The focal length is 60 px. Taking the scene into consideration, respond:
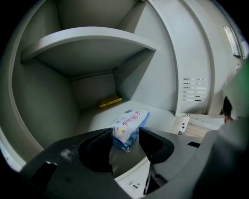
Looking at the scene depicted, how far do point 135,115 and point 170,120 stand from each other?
3.76 inches

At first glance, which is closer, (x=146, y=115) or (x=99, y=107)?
(x=146, y=115)

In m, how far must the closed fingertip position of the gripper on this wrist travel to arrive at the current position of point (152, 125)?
0.061

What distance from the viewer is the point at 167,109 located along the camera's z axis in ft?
0.545

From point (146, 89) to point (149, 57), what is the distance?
115mm

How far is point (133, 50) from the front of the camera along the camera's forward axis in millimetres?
156

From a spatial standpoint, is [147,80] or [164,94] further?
[147,80]

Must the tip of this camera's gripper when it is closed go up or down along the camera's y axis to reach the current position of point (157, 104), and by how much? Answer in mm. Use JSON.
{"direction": "up", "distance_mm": 32}

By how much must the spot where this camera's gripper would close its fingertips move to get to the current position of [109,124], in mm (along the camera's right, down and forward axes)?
(-55, 21, 54)

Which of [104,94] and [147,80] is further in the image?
[104,94]

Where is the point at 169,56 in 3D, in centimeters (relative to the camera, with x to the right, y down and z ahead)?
(11.5, -10.9, 11.0)

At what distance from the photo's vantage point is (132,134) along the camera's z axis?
102 mm

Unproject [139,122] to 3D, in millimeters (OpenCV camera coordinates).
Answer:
(30, 47, 114)

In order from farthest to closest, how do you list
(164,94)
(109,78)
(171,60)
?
(109,78), (164,94), (171,60)

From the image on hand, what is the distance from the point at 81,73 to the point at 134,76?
28.5 cm

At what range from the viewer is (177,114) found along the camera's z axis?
0.123 m

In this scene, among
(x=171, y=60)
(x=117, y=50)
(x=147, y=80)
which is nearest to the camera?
(x=171, y=60)

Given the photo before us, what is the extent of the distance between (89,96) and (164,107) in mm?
413

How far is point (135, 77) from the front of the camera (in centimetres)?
24.6

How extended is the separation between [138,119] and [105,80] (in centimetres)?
37.0

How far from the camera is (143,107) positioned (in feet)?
0.746

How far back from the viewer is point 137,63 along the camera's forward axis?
20.9 centimetres

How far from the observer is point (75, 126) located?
0.547 ft

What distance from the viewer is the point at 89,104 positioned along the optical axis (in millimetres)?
363

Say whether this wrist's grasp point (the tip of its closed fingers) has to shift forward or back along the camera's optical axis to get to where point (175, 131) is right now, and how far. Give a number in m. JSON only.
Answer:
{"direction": "back", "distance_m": 0.020}

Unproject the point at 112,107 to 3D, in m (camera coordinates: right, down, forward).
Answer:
(-0.064, 0.041, 0.282)

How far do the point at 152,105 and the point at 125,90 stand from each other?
18.3 centimetres
